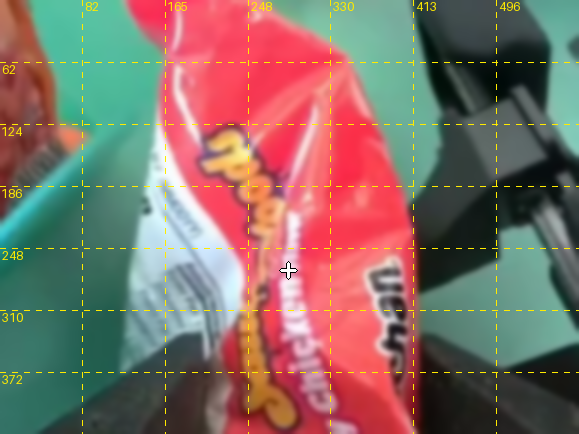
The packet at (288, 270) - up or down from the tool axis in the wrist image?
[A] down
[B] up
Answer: [B]
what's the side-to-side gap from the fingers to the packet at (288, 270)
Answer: 0.2 inches left
